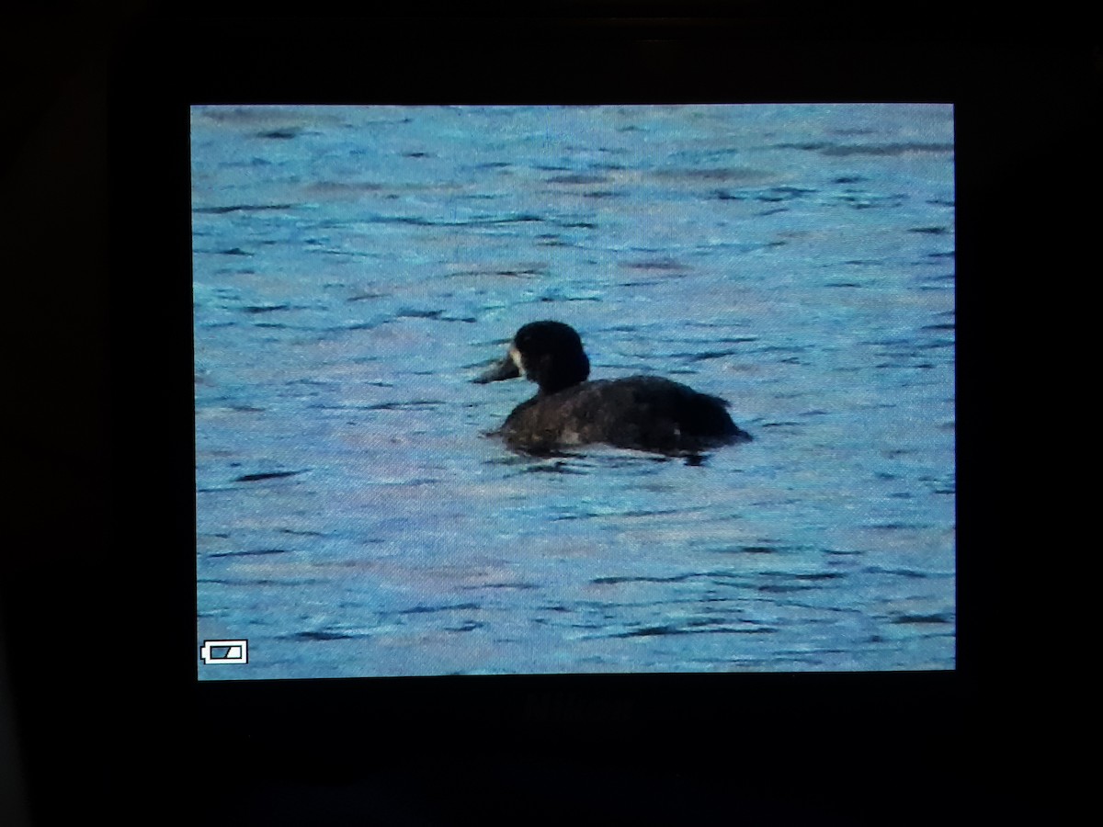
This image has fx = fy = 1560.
1. check: width of the photo on screen < 100 mm?
yes
